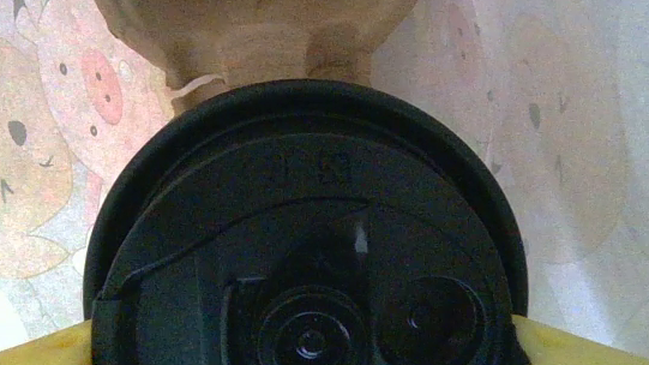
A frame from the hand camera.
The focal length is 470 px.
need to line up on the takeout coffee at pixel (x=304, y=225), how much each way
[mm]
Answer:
left: 0, up: 29
